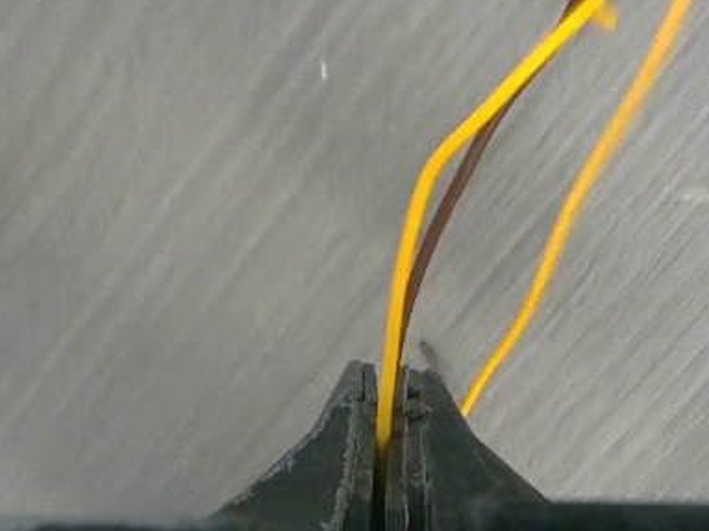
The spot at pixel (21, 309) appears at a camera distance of 290 millimeters.
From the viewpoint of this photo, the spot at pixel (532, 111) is 239 millimeters away.
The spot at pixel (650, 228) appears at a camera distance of 236 millimeters.
